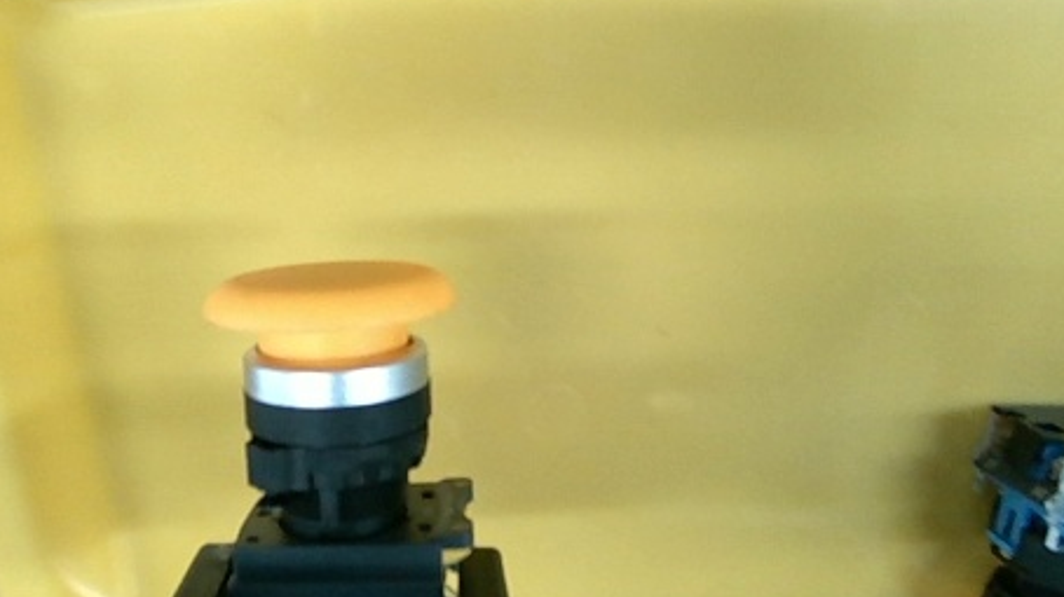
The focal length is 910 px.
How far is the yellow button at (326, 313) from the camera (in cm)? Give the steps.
Real span: about 3.7 cm
Endpoints: (205, 313), (437, 313)
Span in the image = 437 - 205 = 232 px
Distance from the camera = focal length * real span / span in the image = 910 * 3.7 / 232 = 14.5 cm
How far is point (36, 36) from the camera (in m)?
0.199
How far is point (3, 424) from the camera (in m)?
0.197
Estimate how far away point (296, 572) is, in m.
0.138
